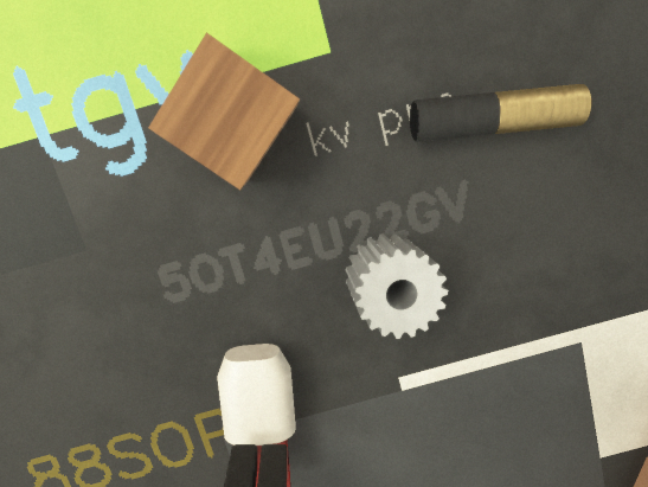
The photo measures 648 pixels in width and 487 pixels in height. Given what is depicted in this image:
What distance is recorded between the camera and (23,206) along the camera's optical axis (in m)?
0.139

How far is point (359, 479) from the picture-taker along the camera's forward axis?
163mm

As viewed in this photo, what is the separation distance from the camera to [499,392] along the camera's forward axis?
0.526ft

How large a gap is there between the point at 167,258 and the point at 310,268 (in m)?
0.041

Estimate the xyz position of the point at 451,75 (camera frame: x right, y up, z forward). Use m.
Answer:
(0.034, 0.044, 0.141)

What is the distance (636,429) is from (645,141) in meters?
0.089

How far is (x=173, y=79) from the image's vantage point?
136 mm

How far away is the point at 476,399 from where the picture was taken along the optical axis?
0.160 meters

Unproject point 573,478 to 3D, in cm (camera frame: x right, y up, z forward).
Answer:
(8.0, -7.6, 16.8)

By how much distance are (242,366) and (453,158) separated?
8.1cm

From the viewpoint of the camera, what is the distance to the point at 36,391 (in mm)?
150

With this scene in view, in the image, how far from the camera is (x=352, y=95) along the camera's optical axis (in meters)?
0.140

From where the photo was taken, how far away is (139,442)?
0.509 ft

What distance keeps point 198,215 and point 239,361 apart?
4.2 cm
